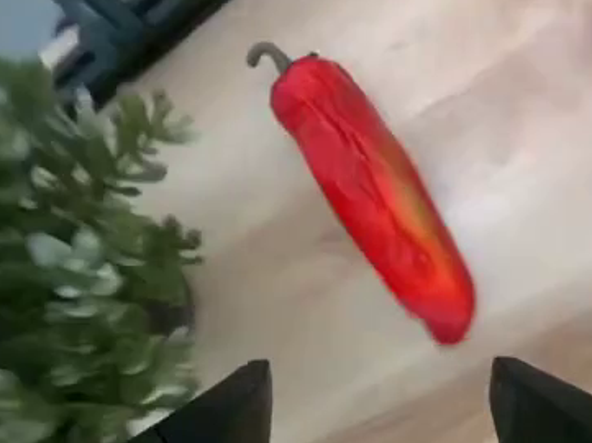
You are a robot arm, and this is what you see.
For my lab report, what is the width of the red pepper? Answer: 37 millimetres.
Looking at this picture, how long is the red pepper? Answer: 126 millimetres.
